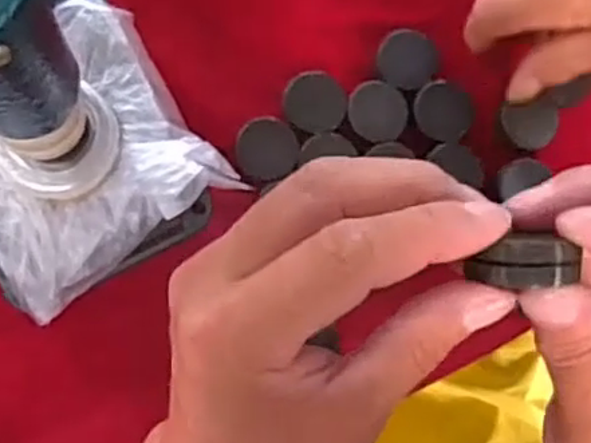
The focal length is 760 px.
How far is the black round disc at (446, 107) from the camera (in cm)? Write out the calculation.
Opposite edges: (442, 80), (442, 143)
Actual size: about 3.5 cm
Apparent size = 143 - 80 = 63 px
Depth = focal length * actual size / apparent size = 760 * 3.5 / 63 = 42.2 cm
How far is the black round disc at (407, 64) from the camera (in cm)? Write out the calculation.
Opposite edges: (375, 61), (439, 61)
Actual size: about 3.6 cm
Apparent size = 439 - 375 = 64 px
Depth = focal length * actual size / apparent size = 760 * 3.6 / 64 = 42.8 cm
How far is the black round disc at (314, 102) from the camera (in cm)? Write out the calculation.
Opposite edges: (282, 102), (347, 102)
Actual size: about 3.6 cm
Apparent size = 347 - 282 = 65 px
Depth = focal length * actual size / apparent size = 760 * 3.6 / 65 = 42.1 cm
